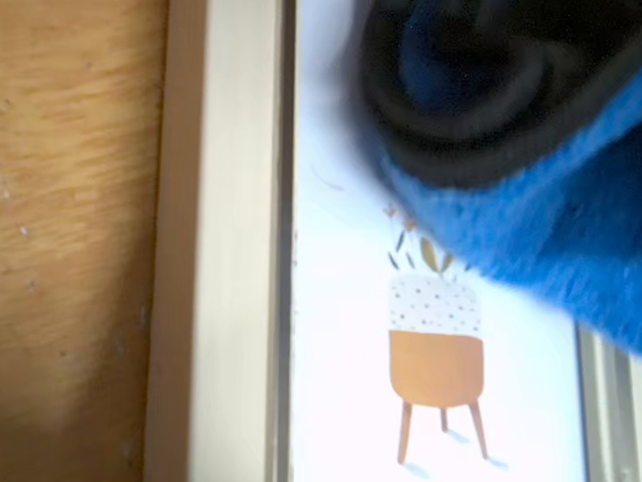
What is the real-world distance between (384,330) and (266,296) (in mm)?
36

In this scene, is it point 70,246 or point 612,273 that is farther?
point 612,273

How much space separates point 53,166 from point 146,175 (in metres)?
0.018

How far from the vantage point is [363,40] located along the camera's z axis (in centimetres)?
12.3

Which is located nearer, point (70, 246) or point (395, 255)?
point (70, 246)

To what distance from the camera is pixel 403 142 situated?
0.114 m

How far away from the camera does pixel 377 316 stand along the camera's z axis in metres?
0.119

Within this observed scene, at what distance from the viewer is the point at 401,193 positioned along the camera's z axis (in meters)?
0.120

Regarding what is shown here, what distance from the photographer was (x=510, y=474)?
0.134 m

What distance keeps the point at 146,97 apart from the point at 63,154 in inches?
0.82

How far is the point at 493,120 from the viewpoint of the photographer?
0.364 ft

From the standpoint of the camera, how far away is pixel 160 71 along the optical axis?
0.108m

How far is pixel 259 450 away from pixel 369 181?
0.197 feet

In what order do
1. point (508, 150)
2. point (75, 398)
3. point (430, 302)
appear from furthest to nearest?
1. point (430, 302)
2. point (508, 150)
3. point (75, 398)

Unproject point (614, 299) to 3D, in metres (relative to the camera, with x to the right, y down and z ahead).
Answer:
(0.057, 0.012, 0.128)

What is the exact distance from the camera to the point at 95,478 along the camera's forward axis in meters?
0.087

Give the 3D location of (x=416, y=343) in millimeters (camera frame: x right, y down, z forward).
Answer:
(19, 21, 124)

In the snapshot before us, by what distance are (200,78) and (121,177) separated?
0.90 inches

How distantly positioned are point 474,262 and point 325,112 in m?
0.043

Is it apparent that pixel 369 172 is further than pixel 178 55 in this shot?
Yes

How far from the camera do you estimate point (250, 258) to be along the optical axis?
9.2 cm

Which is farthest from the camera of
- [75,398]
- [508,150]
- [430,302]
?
[430,302]

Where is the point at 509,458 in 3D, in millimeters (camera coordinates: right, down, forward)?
(41, 47, 135)
